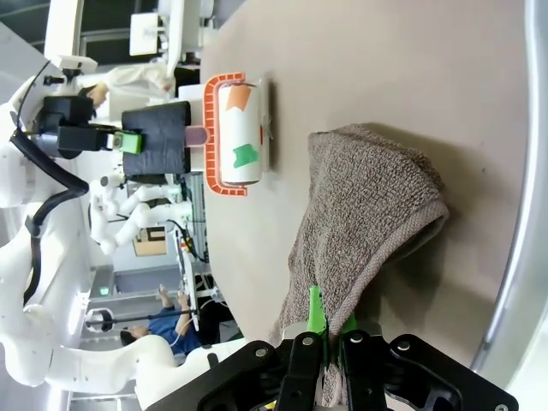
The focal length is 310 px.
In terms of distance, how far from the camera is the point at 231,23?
0.443 metres

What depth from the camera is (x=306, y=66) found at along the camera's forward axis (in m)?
0.253

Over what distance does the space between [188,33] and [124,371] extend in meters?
1.399

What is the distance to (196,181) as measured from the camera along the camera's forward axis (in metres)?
2.084

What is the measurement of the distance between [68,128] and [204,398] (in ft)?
1.133

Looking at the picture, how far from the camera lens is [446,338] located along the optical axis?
142 millimetres

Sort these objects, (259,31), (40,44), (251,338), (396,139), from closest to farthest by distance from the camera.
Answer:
(396,139)
(259,31)
(251,338)
(40,44)

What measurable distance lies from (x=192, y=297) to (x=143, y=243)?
0.947 m

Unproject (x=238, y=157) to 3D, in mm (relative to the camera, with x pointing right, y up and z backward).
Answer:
(-32, 58, -314)

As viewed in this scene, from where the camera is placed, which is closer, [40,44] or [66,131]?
[66,131]

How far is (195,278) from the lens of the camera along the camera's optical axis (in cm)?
233.1

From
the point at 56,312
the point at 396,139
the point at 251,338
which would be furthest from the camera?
the point at 56,312

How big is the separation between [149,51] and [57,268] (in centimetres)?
336.2

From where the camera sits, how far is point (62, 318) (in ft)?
11.478

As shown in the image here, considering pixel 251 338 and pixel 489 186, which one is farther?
pixel 251 338

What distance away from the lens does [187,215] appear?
2069mm

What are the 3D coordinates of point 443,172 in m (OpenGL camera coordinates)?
(0.088, 0.021, -0.140)

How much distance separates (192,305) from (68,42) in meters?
5.237

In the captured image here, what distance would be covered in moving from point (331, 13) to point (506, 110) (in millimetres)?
161

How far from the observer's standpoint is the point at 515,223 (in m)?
0.104

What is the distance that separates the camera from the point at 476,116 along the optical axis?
0.116m

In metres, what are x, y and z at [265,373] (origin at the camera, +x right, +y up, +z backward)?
(-0.001, -0.050, -0.090)

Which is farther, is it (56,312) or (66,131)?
(56,312)
